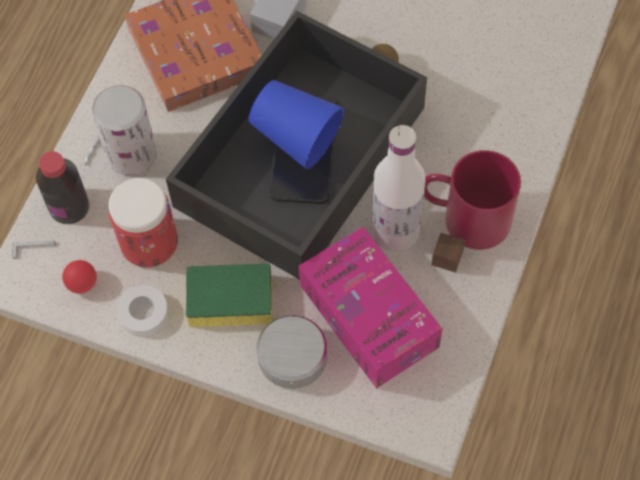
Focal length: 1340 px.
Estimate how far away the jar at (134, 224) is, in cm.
161.3
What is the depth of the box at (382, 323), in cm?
162.8
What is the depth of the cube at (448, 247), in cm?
169.5
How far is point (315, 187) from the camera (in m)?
1.720
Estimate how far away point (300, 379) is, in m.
1.582
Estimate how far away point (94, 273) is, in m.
1.651
